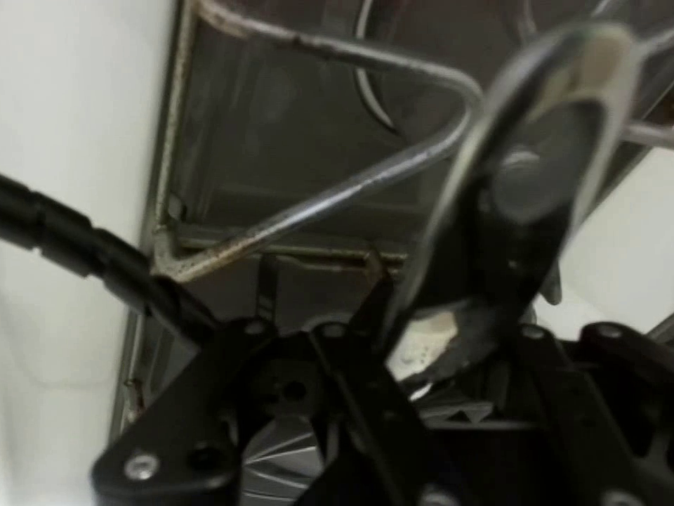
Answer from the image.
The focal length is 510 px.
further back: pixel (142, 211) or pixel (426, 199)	pixel (426, 199)
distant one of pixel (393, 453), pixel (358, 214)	pixel (358, 214)
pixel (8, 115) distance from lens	155 mm
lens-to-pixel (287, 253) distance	240 mm
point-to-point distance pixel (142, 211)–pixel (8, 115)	55 mm
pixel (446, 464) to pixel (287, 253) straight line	171 mm
